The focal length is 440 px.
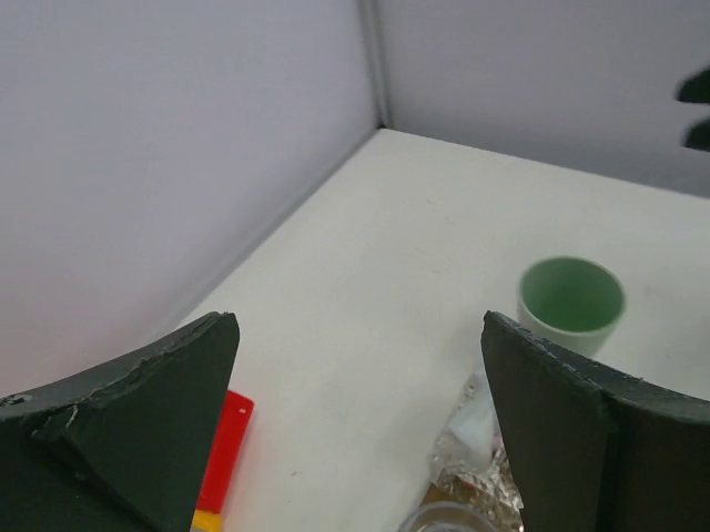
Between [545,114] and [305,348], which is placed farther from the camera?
[545,114]

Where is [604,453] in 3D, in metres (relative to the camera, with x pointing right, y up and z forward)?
(0.042, -0.031, 0.073)

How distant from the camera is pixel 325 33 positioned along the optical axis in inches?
28.55

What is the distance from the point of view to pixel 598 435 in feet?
0.245

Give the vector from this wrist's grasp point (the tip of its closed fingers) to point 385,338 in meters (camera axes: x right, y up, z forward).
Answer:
(0.039, -0.070, 0.411)

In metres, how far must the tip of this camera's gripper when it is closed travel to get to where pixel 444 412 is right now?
0.375

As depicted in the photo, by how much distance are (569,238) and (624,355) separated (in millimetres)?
187

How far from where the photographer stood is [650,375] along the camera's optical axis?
18.37 inches

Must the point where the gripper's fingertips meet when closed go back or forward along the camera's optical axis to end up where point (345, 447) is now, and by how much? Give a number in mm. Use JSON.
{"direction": "forward", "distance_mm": 329}

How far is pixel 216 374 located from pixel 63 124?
0.470m

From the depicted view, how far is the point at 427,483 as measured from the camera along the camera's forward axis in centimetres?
43.8

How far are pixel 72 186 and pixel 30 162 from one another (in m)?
0.048

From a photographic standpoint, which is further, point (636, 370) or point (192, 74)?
point (192, 74)

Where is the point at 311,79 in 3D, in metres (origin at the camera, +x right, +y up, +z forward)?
(-0.075, 0.325, 0.736)

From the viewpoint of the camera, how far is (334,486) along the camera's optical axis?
1.488ft

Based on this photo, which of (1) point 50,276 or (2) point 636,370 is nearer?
(2) point 636,370

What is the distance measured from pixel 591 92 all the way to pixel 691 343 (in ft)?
1.282

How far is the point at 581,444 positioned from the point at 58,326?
24.06 inches

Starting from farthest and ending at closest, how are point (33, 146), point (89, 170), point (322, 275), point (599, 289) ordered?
point (322, 275), point (89, 170), point (33, 146), point (599, 289)

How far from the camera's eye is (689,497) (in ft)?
0.188

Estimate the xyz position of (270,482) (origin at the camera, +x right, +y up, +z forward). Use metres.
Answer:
(-0.092, -0.230, 0.468)

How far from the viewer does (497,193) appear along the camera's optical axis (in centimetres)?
70.0

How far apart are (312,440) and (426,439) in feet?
0.419

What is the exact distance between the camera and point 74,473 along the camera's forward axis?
0.224 feet

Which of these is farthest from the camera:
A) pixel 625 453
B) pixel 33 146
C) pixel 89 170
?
pixel 89 170

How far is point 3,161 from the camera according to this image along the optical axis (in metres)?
0.434

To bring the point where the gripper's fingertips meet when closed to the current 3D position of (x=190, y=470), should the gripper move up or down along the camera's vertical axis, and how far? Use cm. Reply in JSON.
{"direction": "down", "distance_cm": 3.5}
